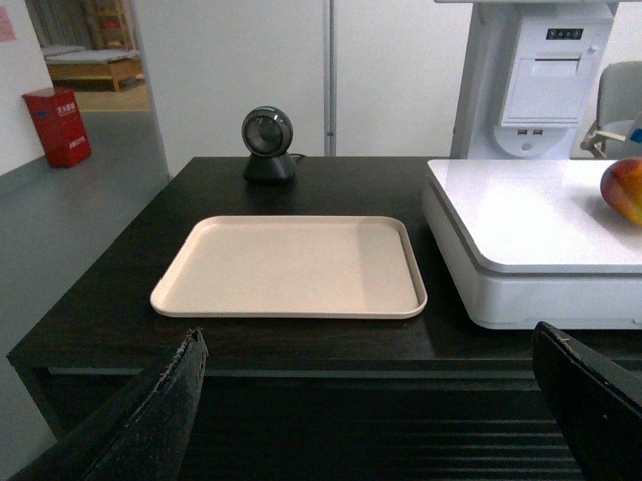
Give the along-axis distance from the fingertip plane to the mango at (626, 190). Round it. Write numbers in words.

Thirty centimetres

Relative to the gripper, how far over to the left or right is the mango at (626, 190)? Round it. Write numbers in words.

Right: twenty-nine centimetres

